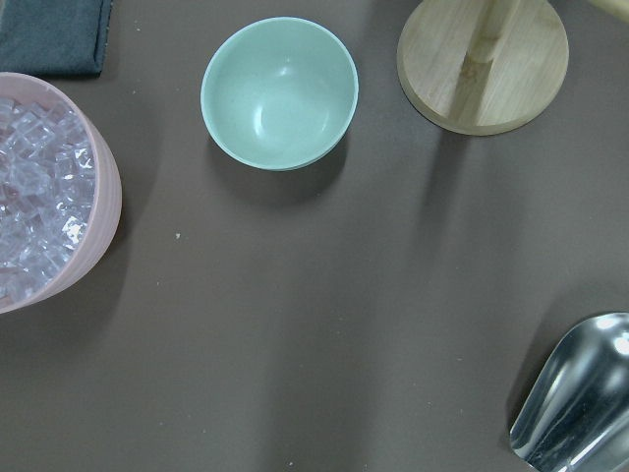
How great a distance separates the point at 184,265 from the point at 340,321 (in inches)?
6.14

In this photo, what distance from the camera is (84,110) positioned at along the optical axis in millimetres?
468

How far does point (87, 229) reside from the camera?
1.131 ft

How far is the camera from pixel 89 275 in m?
0.441

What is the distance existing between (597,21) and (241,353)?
44.3cm

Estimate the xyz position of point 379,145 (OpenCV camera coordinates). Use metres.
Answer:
(0.059, -0.083, 0.422)

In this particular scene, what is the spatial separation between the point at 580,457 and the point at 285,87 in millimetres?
397

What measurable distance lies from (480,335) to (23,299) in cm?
38.0

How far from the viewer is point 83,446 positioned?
41.8 cm

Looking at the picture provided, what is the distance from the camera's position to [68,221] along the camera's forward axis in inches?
15.02

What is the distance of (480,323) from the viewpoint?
38.9 cm

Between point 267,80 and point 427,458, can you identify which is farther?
point 267,80

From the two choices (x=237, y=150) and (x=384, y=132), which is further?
(x=384, y=132)

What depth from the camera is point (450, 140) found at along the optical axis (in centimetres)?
41.4

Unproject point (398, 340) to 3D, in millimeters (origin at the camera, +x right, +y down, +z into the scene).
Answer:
(72, 92, 395)

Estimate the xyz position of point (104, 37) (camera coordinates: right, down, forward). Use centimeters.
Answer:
(-21.9, -20.5, 47.1)

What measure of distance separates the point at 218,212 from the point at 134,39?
0.209m

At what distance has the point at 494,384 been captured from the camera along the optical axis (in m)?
0.380

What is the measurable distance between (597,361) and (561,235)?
0.346ft

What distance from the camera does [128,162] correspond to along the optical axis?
0.453 metres

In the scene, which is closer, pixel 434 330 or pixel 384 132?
pixel 434 330
